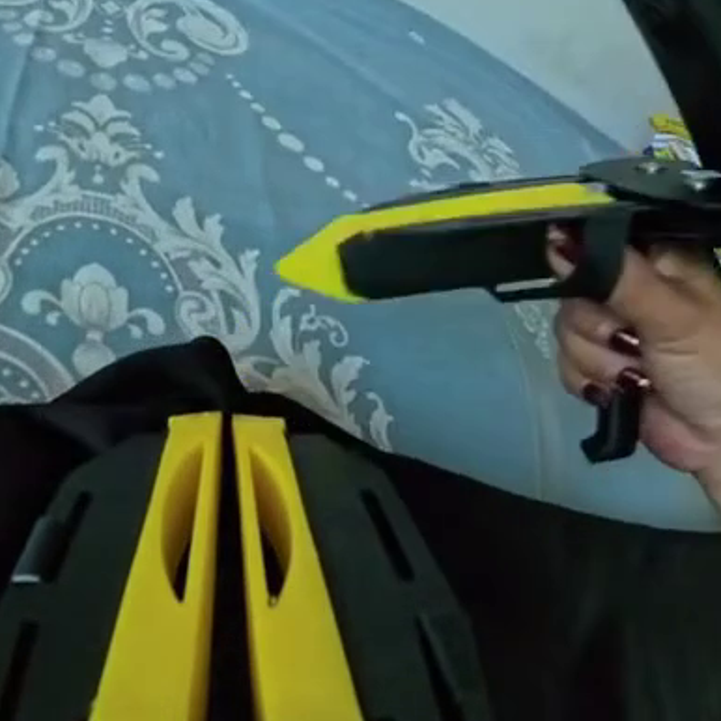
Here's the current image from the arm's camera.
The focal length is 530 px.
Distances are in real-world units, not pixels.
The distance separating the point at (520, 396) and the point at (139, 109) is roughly 15.1 in.
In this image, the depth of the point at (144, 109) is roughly 14.5 in.
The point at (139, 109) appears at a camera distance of 14.4 in.
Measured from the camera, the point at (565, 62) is 40.0 in away.
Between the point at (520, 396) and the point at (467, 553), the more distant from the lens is the point at (520, 396).
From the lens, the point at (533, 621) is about 11.5 in away.
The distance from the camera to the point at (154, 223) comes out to 12.4 in.
